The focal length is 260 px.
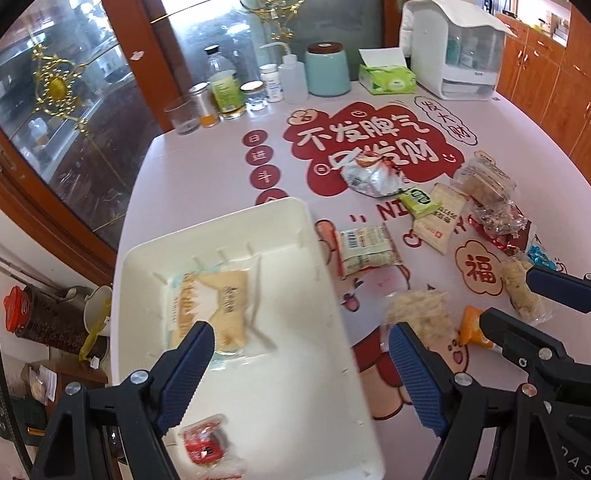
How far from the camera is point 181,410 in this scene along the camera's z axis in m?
0.071

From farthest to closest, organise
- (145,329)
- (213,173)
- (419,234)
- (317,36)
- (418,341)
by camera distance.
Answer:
(317,36), (213,173), (419,234), (145,329), (418,341)

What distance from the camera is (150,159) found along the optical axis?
55.8 centimetres

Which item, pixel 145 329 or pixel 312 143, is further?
pixel 312 143

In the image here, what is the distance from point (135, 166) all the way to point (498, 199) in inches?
39.75

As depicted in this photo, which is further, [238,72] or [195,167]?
[238,72]

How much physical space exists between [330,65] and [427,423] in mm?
651

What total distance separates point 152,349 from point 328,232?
28.4 centimetres

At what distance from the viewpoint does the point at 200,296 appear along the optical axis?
28.8 cm

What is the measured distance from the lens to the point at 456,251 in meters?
0.312

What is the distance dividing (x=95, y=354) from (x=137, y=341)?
1093 millimetres

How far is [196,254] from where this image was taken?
0.322m

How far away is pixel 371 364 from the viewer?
0.254 meters

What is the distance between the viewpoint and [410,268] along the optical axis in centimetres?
31.0

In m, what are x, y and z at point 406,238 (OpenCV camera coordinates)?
(0.153, -0.004, 0.335)

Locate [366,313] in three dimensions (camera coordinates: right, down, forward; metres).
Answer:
(0.084, 0.086, 0.288)

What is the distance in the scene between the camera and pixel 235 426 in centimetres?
23.1

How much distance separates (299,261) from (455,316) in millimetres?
214

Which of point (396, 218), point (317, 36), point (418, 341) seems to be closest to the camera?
point (418, 341)

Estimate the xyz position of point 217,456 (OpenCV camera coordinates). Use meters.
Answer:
(-0.086, 0.231, 0.196)

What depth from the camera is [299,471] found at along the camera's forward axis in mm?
194

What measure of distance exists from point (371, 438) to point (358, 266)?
201 millimetres

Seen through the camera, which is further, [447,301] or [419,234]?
[419,234]
